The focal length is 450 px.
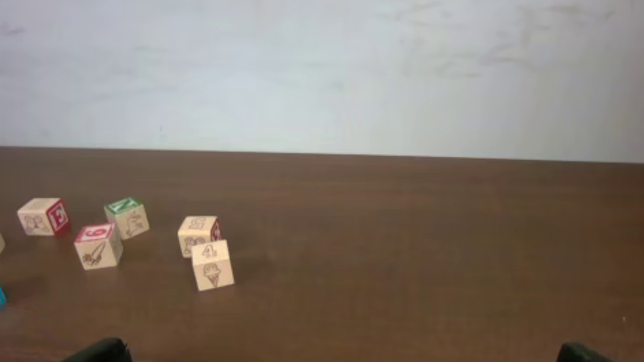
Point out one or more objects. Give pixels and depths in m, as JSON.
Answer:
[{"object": "white wall", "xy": [343, 51], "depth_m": 0.580}, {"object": "red-faced cube", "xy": [96, 246], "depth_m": 0.412}]

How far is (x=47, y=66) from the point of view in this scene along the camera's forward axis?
0.654 metres

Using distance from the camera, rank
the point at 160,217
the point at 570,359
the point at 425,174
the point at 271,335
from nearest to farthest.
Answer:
the point at 570,359 < the point at 271,335 < the point at 160,217 < the point at 425,174

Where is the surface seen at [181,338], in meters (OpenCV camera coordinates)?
(-0.106, 0.119, 0.334)

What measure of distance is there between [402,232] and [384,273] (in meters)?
0.072

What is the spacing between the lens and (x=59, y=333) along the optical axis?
345 millimetres

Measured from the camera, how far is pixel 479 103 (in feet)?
1.912

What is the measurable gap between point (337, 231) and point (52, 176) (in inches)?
16.30

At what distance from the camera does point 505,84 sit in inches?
22.30

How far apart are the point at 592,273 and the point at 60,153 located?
28.17 inches

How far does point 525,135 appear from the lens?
0.593 metres

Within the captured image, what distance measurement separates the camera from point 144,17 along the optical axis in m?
0.600

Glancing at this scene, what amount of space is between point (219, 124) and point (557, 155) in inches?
18.81

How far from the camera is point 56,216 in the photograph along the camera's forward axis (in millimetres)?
478

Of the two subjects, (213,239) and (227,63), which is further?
(227,63)

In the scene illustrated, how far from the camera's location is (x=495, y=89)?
1.874 ft

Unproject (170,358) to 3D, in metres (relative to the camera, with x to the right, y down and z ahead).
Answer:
(-0.109, 0.128, 0.317)

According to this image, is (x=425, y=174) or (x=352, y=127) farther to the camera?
(x=352, y=127)
